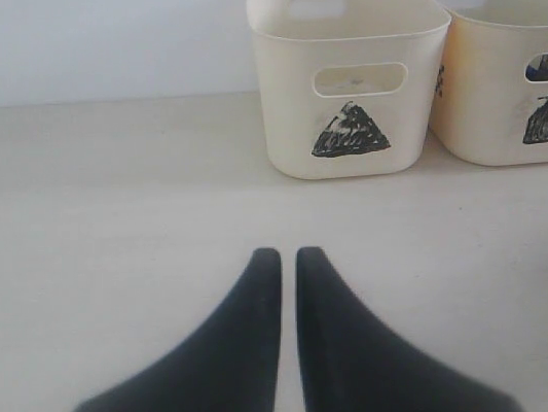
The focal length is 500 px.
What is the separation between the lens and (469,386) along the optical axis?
0.204ft

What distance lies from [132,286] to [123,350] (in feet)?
0.185

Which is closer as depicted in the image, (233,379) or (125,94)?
(233,379)

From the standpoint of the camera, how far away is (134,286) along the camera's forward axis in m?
0.379

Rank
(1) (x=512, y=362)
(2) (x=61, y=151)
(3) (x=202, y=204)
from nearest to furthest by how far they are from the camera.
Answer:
(1) (x=512, y=362), (3) (x=202, y=204), (2) (x=61, y=151)

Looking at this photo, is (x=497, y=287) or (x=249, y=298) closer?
(x=249, y=298)

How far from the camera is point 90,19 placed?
60.1 centimetres

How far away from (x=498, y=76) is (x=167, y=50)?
39.5 centimetres

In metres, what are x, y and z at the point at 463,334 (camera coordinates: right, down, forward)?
(0.121, 0.081, 0.330)

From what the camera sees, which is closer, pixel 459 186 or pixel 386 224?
pixel 386 224

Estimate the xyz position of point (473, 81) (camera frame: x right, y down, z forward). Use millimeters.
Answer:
(177, -110, 439)

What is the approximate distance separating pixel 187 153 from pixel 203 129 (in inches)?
2.35

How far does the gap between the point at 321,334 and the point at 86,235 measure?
38.8 cm

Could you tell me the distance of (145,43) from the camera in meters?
0.623

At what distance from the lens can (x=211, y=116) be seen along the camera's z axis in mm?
610

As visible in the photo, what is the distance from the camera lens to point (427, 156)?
512 mm

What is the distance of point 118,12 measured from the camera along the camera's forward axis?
23.58 inches

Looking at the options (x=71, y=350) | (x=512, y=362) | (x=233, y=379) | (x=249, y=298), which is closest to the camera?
(x=233, y=379)

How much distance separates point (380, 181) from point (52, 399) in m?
0.315

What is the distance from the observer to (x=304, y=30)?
621 mm

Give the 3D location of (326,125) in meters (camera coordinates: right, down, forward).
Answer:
(0.046, -0.071, 0.439)

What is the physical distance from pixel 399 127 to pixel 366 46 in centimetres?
8.9

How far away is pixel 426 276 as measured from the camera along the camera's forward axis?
37.3 centimetres
